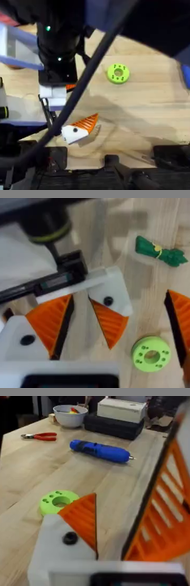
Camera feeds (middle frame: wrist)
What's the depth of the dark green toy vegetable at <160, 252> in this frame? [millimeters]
343 mm

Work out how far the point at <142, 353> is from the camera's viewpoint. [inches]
16.6 in

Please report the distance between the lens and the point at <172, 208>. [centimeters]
33.6 cm

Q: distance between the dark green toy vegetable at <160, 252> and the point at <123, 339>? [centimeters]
20.9 cm

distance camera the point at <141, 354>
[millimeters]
429 mm

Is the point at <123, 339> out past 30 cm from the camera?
Yes

